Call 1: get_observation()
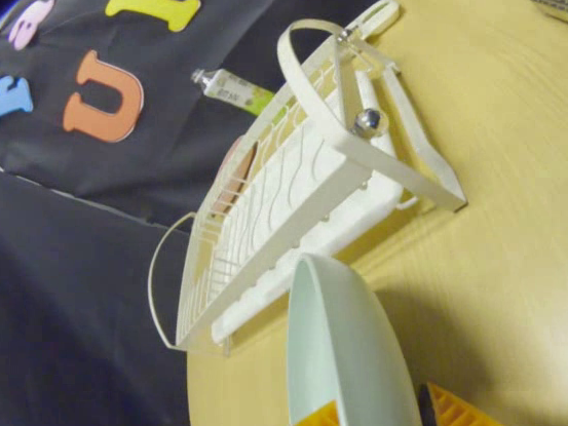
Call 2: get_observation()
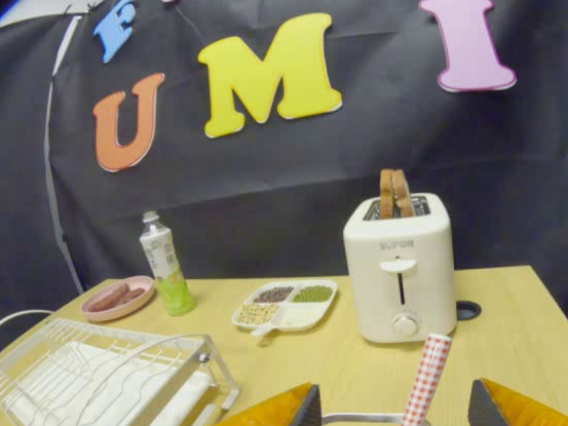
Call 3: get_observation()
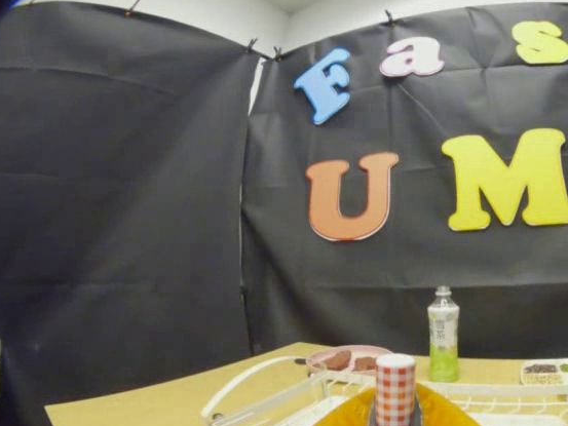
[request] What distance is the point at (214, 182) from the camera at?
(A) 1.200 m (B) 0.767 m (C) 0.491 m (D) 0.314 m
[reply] A
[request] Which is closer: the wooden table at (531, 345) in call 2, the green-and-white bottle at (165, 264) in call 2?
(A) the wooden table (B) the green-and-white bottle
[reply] A
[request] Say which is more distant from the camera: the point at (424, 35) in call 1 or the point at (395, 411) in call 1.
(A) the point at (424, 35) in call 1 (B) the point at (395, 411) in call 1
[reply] A
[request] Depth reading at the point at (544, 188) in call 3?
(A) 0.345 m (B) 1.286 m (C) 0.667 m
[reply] C
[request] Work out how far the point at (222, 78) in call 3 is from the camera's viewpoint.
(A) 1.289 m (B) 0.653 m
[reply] A
